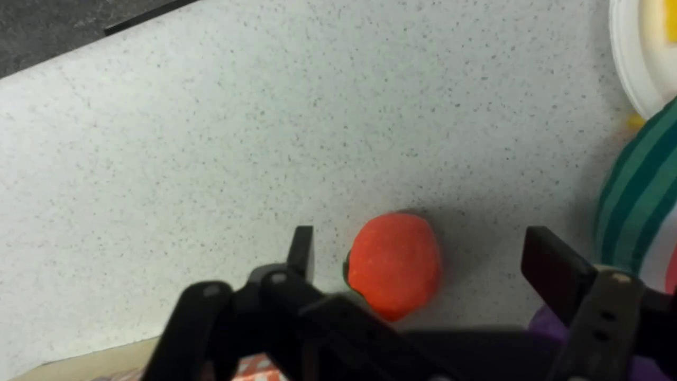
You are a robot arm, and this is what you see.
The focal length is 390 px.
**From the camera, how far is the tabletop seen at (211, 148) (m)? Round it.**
Depth: 0.24 m.

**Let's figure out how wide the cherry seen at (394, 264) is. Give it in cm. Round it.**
Just about 5 cm.

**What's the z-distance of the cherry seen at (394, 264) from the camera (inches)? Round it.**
Depth: 8 in.

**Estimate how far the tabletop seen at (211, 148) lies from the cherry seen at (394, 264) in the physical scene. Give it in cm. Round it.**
I'd say 13 cm.

